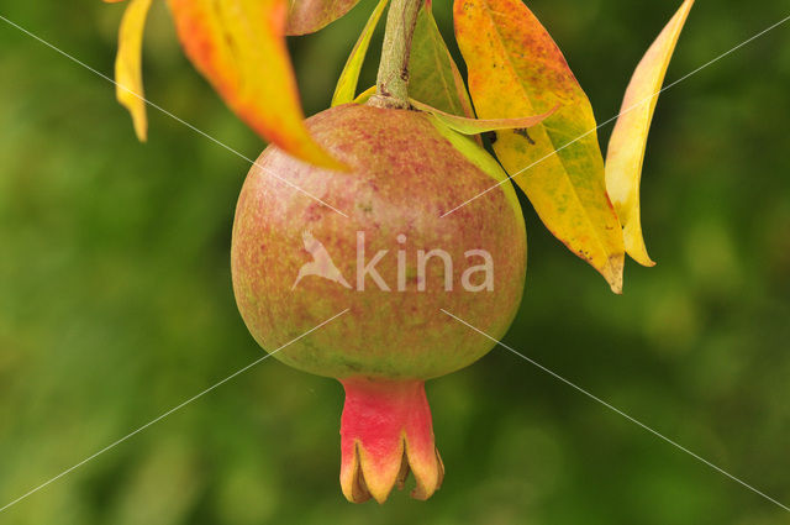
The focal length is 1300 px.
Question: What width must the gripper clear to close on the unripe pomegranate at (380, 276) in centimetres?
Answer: Approx. 5.7cm

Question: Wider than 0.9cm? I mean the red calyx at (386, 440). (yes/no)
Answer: Yes

